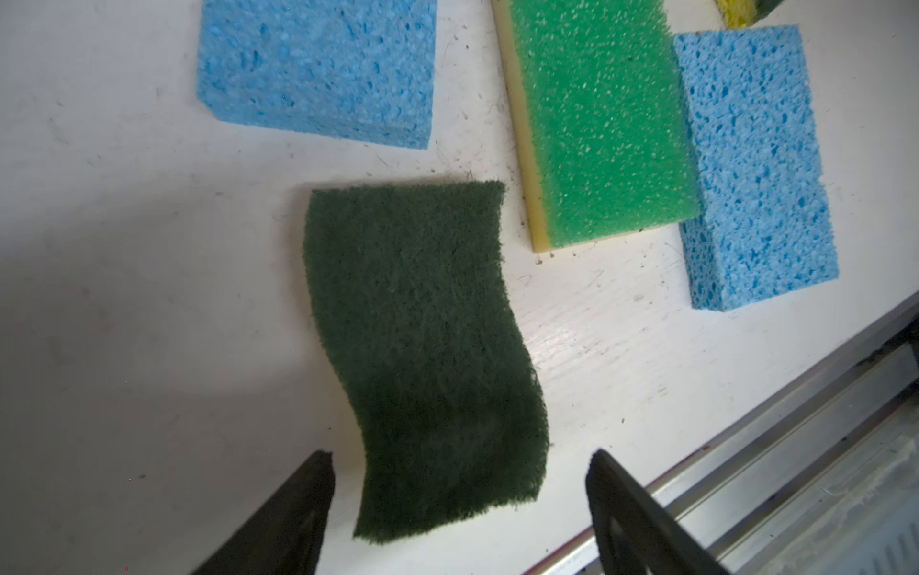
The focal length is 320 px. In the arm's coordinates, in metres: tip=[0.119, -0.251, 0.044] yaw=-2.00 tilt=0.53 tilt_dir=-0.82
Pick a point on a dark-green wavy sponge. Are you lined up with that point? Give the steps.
Dark-green wavy sponge: at (422, 349)
Where the gripper would land: (444, 442)
Offset right in the picture ~ -0.007 m
Offset up in the picture ~ 0.030 m
Picture right, in the arm's axes = (cos(yaw), sin(yaw)) = (cos(-2.00), sin(-2.00)) = (-0.416, -0.909)
Picture up, in the arm's axes = (-sin(yaw), cos(yaw)) = (0.909, -0.416)
Move = offset right * picture right + offset up * picture up = -0.007 * (-0.416, -0.909) + 0.030 * (0.909, -0.416) = (0.030, -0.006) m
Goal = tip + move = (0.119, -0.251) + (0.030, -0.006) = (0.149, -0.257) m
Distance to move = sqrt(0.030**2 + (-0.006)**2) = 0.031 m
Lined up (within 0.02 m)? 0.031 >= 0.02, so no
